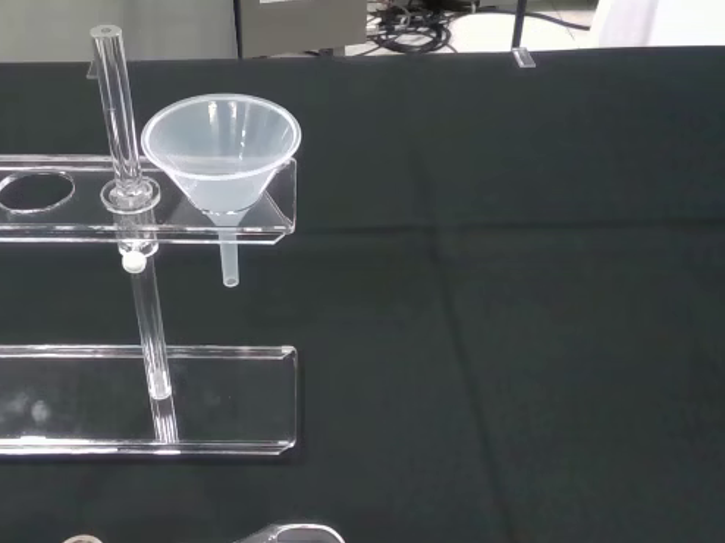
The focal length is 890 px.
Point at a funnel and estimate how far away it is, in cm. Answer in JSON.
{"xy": [220, 146], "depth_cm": 53.0}
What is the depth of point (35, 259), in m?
0.766
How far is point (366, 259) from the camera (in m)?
0.765
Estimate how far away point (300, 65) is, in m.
1.029
